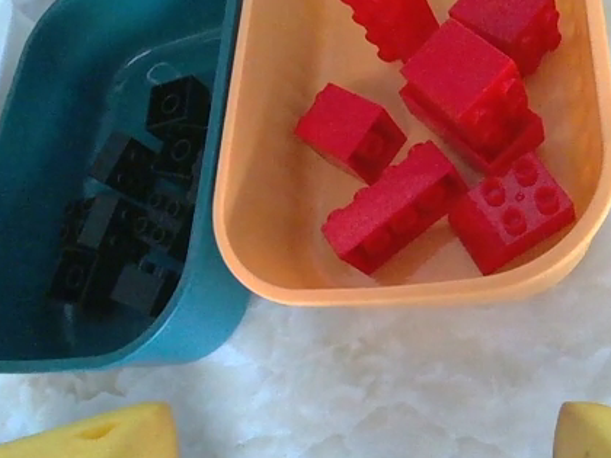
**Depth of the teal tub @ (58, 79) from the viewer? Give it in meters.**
0.388 meters.

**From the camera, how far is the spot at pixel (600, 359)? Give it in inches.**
8.6 inches.

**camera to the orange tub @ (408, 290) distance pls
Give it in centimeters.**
19.7 centimeters.

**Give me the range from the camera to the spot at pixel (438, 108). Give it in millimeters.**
232 millimeters.

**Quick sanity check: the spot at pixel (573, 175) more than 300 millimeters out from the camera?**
No.

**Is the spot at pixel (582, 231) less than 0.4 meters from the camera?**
Yes.

